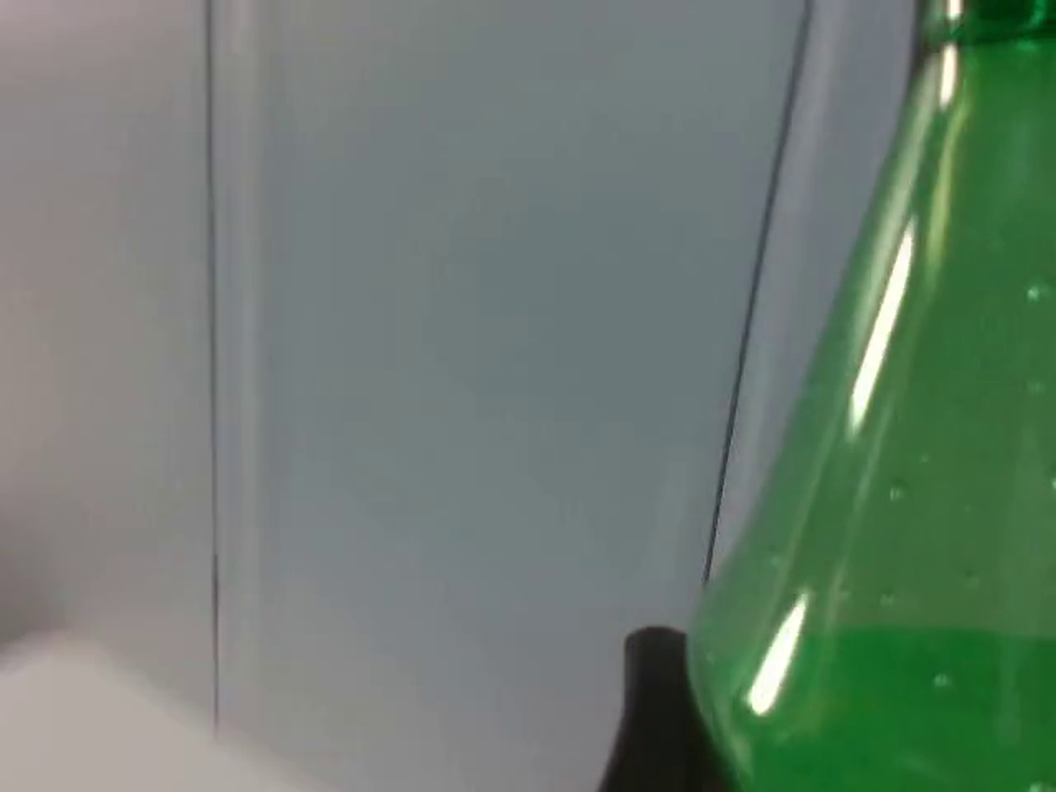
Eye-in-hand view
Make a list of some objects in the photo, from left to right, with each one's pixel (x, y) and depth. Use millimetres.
gray cabinet: [106, 518]; 860 mm
gray cabinet: [485, 268]; 588 mm
gray cabinet: [857, 55]; 456 mm

